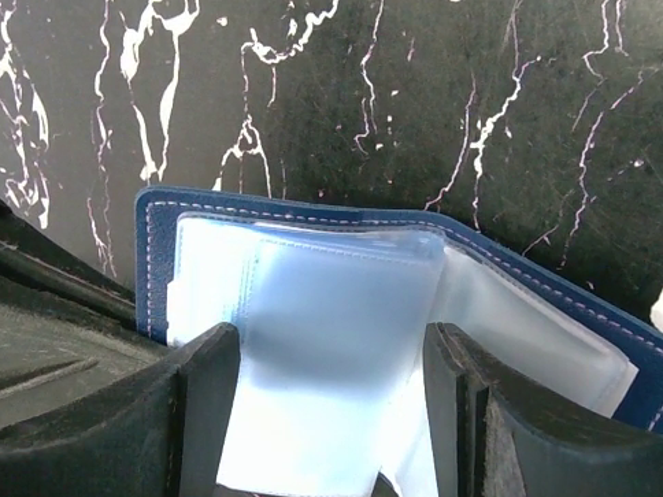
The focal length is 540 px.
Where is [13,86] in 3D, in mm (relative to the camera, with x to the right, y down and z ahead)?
(-168, -85, 295)

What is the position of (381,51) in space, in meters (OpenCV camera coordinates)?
(0.015, -0.058, 0.160)

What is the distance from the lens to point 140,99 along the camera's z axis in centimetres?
23.4

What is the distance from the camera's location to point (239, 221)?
146mm

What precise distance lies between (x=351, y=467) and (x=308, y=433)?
21 mm

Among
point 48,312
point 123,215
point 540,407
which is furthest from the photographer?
point 123,215

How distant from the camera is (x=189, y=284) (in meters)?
0.149

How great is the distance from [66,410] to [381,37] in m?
0.127

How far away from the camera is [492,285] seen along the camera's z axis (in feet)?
0.447

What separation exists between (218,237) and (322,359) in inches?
1.79

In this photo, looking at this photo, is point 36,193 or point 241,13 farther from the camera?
point 36,193

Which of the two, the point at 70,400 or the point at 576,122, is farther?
the point at 70,400

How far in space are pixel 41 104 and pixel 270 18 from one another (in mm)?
163

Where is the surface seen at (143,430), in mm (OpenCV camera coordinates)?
(-29, 28, 83)

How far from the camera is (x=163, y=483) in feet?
0.299

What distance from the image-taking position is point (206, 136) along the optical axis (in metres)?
0.215

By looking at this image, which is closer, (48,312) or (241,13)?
(48,312)

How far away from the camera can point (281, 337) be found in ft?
0.499

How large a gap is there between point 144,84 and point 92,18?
41mm

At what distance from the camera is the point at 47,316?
0.144 metres

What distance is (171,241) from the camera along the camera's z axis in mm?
146

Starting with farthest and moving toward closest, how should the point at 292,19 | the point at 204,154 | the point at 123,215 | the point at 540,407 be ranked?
the point at 123,215 → the point at 204,154 → the point at 292,19 → the point at 540,407

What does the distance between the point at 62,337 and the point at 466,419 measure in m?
0.109
